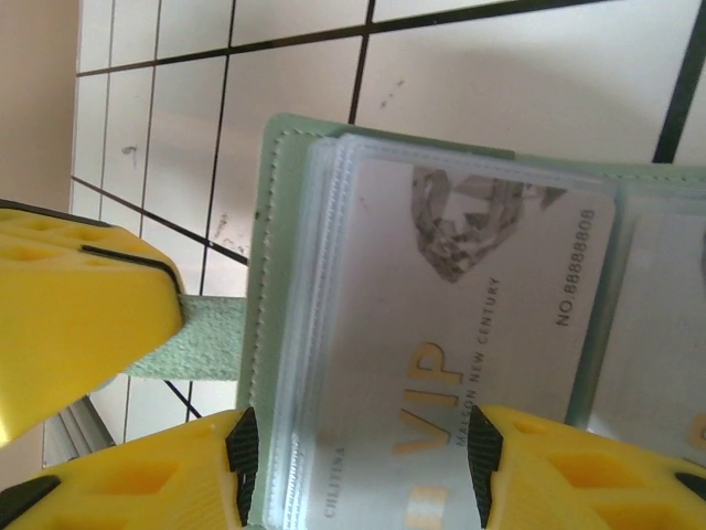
Input: where's the card located at <467, 282> from the tool tip, lateral vertical and depth
Use centimeters. No need to be exact.
Output: The hand-frame displacement from the fingertips to the card located at <467, 282> is 2cm to the right, 3cm up and 1cm forward.
